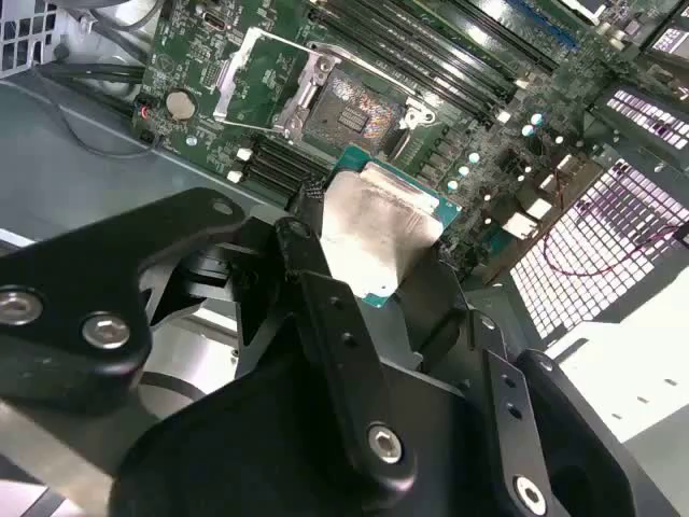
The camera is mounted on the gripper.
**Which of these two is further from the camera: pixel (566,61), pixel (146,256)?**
pixel (566,61)

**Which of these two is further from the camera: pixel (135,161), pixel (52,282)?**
pixel (135,161)

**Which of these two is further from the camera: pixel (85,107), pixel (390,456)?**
pixel (85,107)

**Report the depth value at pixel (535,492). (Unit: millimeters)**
67

